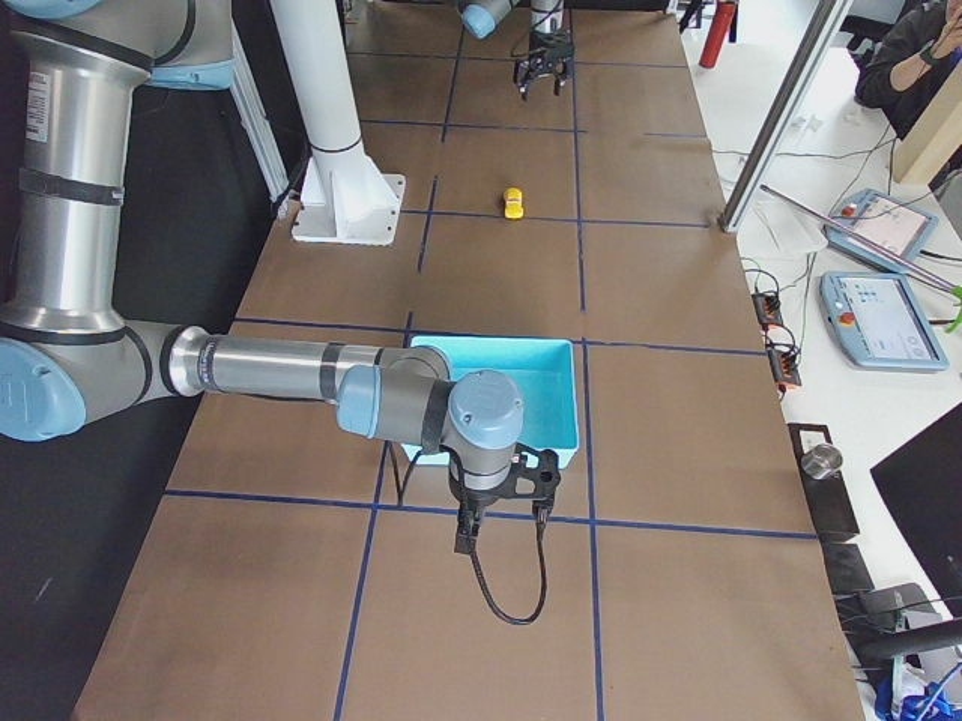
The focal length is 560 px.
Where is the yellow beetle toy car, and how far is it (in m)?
(513, 196), 1.475 m
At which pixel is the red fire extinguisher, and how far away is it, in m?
(710, 56), 2.086 m
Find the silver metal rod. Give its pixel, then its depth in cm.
(865, 239), 149.9 cm
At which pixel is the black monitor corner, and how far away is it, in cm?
(922, 479), 89.9 cm
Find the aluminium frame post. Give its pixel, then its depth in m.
(827, 23), 1.018 m
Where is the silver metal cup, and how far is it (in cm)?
(818, 461), 108.3 cm
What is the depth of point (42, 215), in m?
0.556
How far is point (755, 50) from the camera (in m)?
2.193
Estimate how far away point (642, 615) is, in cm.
91.8
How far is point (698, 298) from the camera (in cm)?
131.0
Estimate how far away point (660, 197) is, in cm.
152.1
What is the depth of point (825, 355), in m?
1.345
